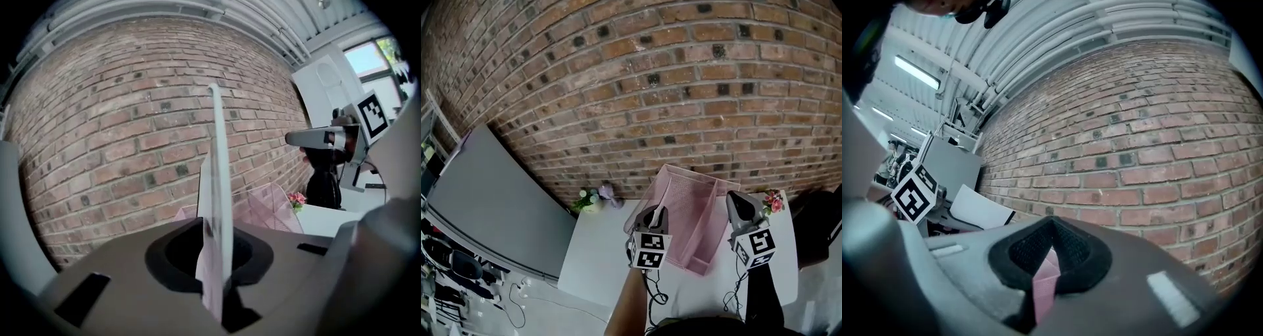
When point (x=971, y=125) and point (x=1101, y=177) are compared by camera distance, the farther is point (x=971, y=125).
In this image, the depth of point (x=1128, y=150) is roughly 11.1 inches.
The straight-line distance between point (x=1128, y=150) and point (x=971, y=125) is 106.9 inches.
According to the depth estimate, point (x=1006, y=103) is 56.3 inches from the camera.
